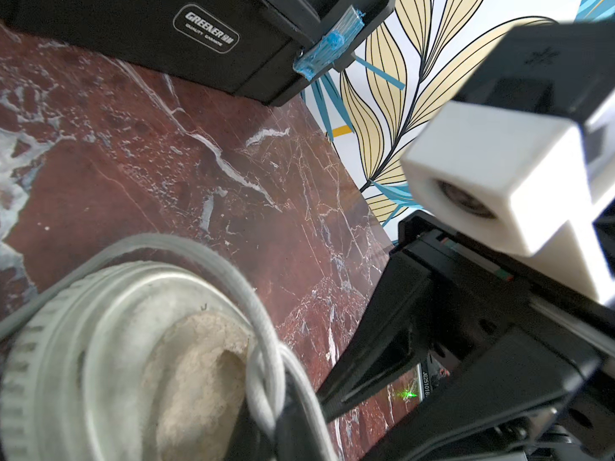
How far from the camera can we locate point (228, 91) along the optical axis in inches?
11.48

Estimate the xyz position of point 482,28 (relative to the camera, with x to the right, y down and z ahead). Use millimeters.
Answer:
(258, -285, 461)

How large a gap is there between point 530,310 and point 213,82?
276 mm

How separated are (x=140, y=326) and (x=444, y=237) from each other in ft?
0.455

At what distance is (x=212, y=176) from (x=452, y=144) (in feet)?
0.625

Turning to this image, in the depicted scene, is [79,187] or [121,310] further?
[79,187]

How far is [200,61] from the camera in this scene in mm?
225

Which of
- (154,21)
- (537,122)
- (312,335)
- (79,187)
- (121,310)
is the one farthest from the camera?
(312,335)

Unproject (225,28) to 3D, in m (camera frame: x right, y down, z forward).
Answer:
(-0.062, -0.143, 0.203)

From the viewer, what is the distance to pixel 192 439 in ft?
0.361

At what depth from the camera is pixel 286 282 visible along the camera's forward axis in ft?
0.846

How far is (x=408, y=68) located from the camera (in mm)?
505

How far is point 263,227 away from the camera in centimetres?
26.2

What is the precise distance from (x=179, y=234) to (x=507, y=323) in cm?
17.2

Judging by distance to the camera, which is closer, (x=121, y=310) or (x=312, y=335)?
(x=121, y=310)

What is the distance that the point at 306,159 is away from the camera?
410 millimetres

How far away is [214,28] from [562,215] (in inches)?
8.84

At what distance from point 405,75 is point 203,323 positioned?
0.531m

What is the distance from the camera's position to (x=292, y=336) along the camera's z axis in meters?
0.238

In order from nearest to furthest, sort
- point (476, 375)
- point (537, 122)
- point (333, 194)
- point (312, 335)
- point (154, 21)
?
point (537, 122) < point (476, 375) < point (154, 21) < point (312, 335) < point (333, 194)

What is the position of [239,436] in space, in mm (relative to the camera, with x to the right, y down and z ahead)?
(-16, 45, 66)

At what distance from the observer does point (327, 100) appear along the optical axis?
0.558m
